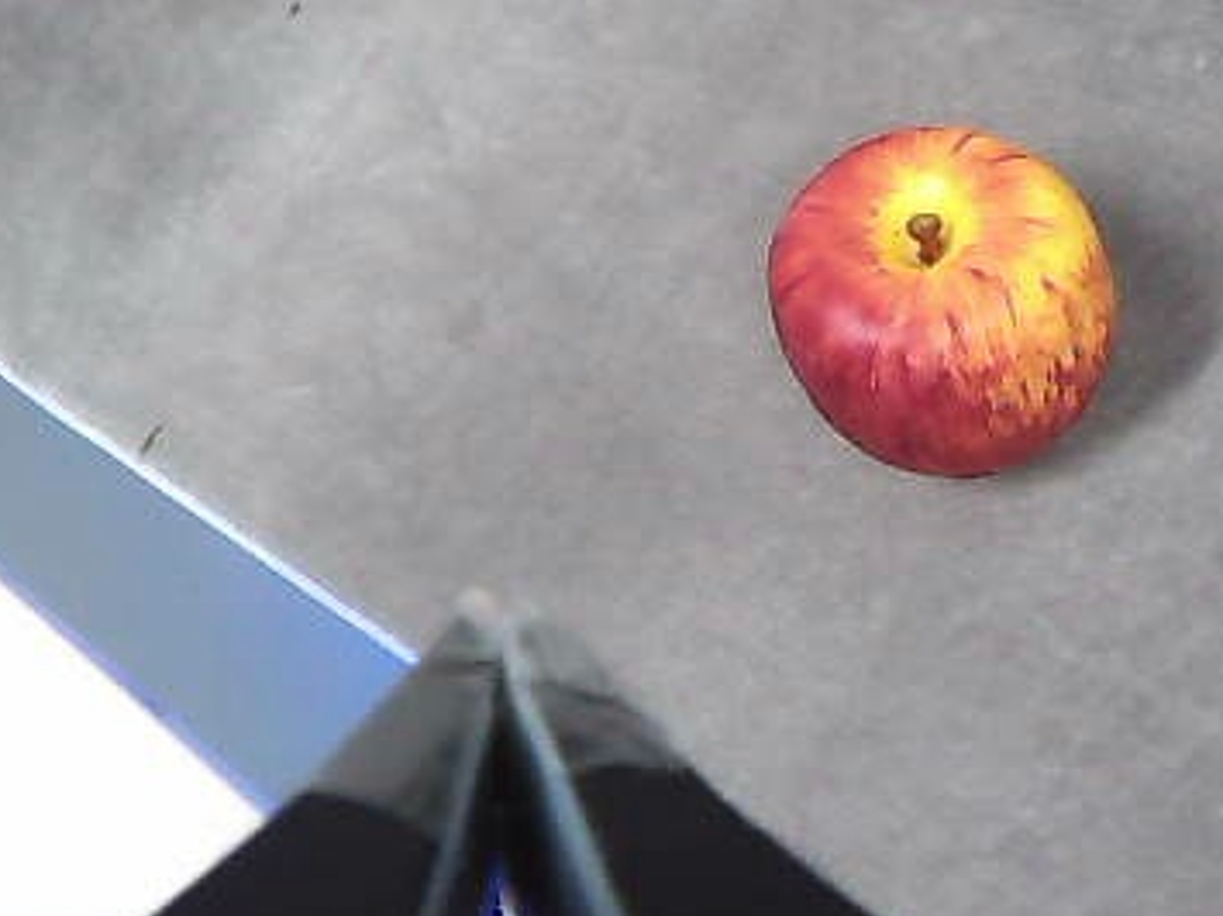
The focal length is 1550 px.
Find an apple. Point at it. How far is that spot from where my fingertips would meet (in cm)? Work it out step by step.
Where the fingertips would meet: pixel (501, 649), depth ≈ 13.4 cm
Apple: pixel (938, 270), depth ≈ 31.4 cm
Ahead = object depth − fingertip depth = 31.4 − 13.4 = 18.0 cm
Right of the fingertips ≈ 8.8 cm
Down from the fingertips ≈ -4.2 cm
Total distance = √(ahead² + right² + down²) = √(18.0² + 8.8² + (-4.2)²) = 20.5 cm
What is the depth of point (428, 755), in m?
0.102
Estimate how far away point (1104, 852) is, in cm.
31.4
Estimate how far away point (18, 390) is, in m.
0.496
